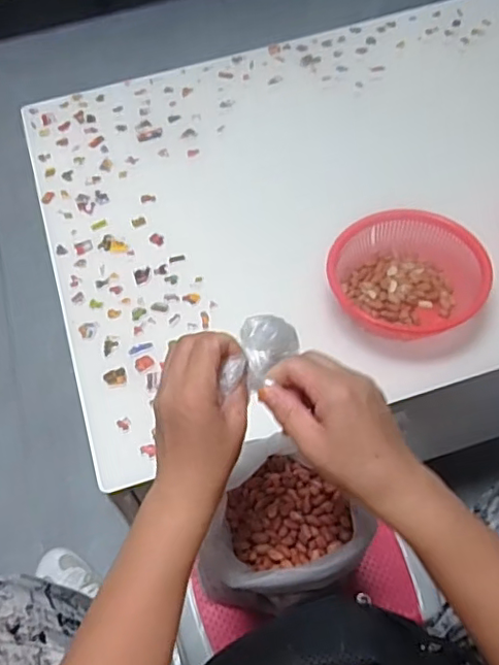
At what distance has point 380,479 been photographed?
376 millimetres

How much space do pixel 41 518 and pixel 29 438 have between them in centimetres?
17.3

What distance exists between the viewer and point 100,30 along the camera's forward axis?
74.13 inches

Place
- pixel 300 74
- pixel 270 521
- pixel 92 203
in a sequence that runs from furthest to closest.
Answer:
pixel 300 74 > pixel 92 203 > pixel 270 521

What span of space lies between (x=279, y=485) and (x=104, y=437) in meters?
0.202

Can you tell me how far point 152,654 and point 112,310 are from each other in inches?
17.83

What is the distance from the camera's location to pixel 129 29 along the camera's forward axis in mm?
1887

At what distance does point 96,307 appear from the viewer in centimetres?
74.5

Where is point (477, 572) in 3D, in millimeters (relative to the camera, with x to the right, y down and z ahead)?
(142, 152, 369)

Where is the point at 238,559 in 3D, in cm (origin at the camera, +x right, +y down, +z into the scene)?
(-1.1, 21.4, 54.4)

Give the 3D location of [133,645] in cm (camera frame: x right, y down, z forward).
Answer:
(-7.4, 19.9, 36.2)

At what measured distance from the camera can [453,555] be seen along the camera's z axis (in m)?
0.370

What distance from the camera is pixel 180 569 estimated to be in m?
0.391

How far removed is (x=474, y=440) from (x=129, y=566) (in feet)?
2.381

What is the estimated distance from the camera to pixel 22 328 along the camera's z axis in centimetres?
130.8

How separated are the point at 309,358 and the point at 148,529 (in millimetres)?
162

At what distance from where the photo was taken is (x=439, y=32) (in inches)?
41.24

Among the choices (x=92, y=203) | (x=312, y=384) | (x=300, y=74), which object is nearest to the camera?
(x=312, y=384)

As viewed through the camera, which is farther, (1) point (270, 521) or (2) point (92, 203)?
(2) point (92, 203)

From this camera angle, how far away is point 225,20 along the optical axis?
6.470 ft

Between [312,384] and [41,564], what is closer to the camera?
[312,384]

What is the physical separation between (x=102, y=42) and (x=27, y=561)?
1551 millimetres

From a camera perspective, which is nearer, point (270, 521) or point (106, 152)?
point (270, 521)
